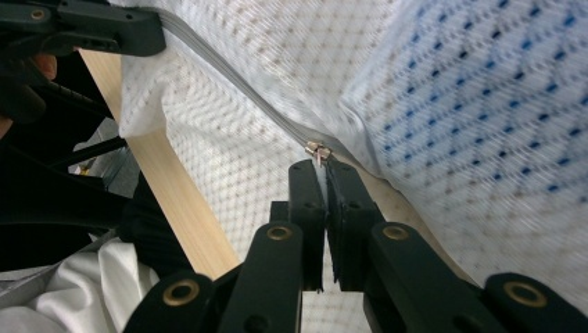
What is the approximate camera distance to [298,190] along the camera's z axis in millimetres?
84

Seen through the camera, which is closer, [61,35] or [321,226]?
[321,226]

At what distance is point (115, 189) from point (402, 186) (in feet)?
4.758

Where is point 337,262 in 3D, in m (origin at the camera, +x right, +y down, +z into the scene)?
(0.012, 0.025, 0.079)

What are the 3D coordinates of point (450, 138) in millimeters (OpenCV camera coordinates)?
(58, -11, 110)

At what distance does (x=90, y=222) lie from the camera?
17.10 inches

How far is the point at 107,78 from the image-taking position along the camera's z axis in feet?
0.993

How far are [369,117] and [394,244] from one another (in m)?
0.069

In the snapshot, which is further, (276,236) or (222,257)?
(222,257)

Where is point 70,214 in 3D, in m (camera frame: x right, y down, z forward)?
(-0.307, 0.065, 0.411)

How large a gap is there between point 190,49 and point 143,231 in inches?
9.10

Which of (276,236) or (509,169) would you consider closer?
(276,236)

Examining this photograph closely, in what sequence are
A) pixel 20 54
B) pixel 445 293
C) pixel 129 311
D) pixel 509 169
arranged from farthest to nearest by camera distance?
pixel 129 311
pixel 20 54
pixel 509 169
pixel 445 293

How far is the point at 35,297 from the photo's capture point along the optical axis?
0.932 ft

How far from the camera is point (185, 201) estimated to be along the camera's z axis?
20.9 cm

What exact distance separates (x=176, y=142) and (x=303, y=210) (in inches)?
5.42

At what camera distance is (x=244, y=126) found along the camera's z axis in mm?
153

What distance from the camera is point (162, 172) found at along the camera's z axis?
228 millimetres

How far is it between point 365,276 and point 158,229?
28.3 cm

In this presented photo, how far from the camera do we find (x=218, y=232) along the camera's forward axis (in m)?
0.188

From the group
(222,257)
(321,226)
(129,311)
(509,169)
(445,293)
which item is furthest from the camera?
(129,311)

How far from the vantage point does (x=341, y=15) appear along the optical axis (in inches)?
5.37

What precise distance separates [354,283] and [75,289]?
29.5 centimetres
